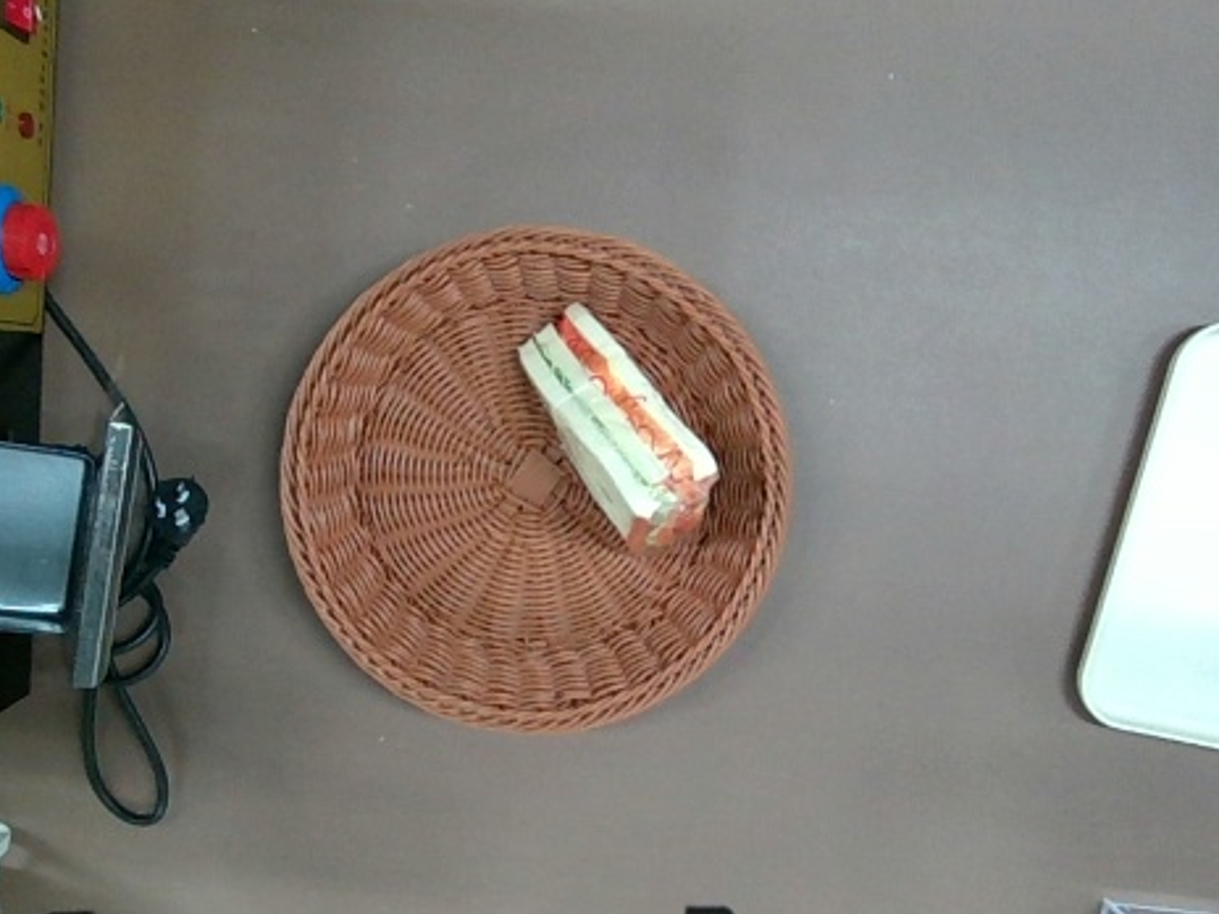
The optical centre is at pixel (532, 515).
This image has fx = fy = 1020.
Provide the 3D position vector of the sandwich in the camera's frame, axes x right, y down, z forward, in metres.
(0.045, -0.045, 0.534)
